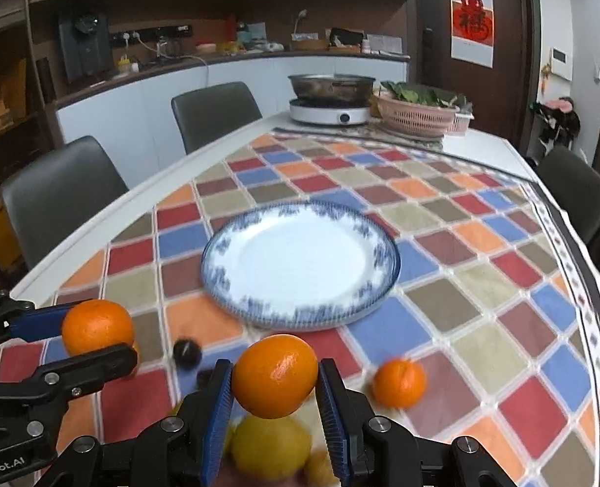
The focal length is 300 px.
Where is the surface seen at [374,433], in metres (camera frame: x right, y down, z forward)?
(0.021, 0.049, 0.067)

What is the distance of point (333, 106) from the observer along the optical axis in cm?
79.0

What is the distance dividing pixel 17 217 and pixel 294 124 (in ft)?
2.765

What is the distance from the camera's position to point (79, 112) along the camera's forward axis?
0.758m

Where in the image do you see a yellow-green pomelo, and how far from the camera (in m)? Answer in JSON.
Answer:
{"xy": [271, 447], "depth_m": 0.139}

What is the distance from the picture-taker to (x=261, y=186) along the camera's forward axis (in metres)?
0.502

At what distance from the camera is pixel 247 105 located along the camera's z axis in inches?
41.13

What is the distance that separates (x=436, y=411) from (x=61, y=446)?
0.308 m

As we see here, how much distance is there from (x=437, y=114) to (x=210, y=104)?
2.315 ft

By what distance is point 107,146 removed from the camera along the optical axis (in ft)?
2.985

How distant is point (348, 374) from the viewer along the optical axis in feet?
0.724

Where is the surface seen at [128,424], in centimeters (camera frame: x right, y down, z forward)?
(-13.3, 13.8, 17.7)

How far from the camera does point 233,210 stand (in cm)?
43.8

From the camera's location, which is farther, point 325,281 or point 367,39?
point 367,39

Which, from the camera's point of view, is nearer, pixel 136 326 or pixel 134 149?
pixel 136 326

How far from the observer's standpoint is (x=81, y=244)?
0.392 meters

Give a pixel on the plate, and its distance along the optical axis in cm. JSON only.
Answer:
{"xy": [299, 262], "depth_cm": 33.1}

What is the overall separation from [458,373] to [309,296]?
0.516 ft

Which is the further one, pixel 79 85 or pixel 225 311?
pixel 79 85
